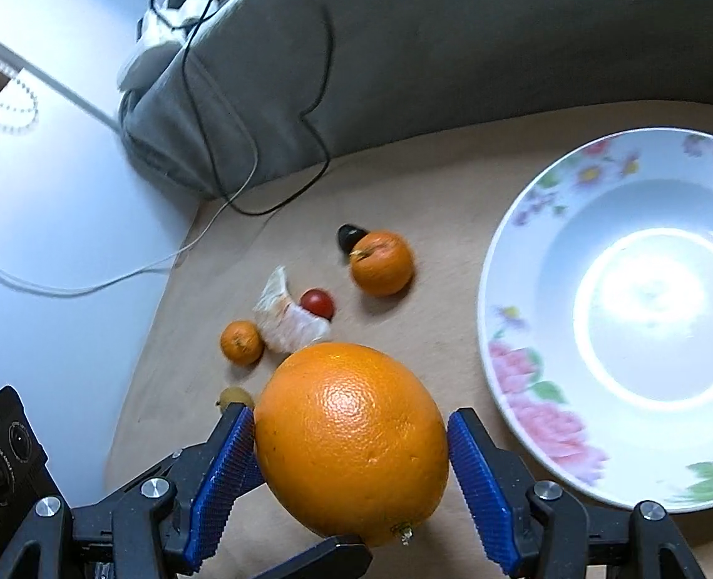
the flowered plate seen at (518, 320) camera range: 0.17 m
the surface at (84, 362) z-depth: 0.42 m
the surface at (223, 44) depth (from camera): 0.27 m
far object the surface at (251, 497) vs the surface at (41, 216): the surface at (41, 216)
camera range to the surface at (76, 527): 0.06 m
